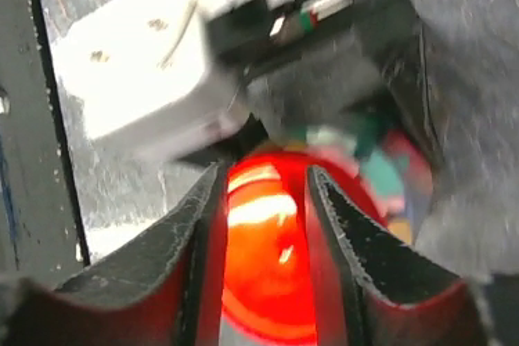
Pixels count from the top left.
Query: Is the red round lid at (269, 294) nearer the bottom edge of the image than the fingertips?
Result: Yes.
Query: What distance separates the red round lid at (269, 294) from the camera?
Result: 16.9 centimeters.
